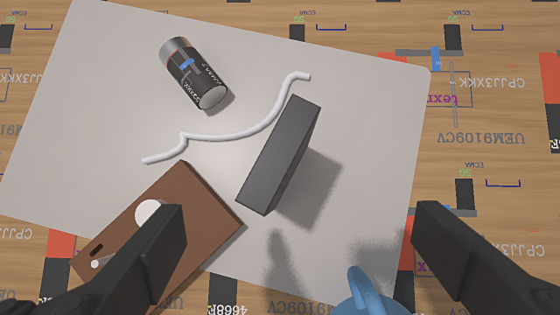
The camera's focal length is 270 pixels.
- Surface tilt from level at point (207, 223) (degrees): 0
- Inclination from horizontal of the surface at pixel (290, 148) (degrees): 0
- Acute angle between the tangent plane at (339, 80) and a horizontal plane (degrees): 0
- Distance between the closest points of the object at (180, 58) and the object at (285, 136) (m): 0.075
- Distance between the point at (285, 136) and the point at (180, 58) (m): 0.151
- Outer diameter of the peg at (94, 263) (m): 0.006
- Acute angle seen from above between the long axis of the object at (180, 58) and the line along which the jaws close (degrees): 51
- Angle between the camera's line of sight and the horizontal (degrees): 81
